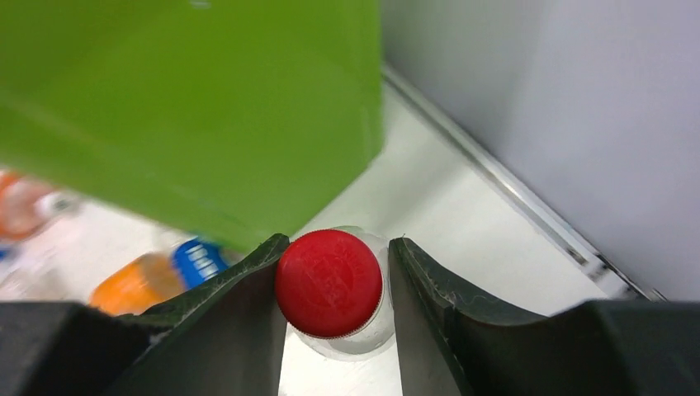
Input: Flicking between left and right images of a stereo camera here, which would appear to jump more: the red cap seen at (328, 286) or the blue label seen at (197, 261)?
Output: the red cap
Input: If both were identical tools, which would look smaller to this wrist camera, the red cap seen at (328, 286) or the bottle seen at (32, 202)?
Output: the bottle
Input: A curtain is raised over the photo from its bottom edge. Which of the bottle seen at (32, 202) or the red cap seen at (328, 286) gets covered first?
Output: the red cap
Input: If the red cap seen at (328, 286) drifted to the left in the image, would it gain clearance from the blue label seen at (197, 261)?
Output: no
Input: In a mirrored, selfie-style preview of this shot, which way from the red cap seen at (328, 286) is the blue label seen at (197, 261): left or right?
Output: right
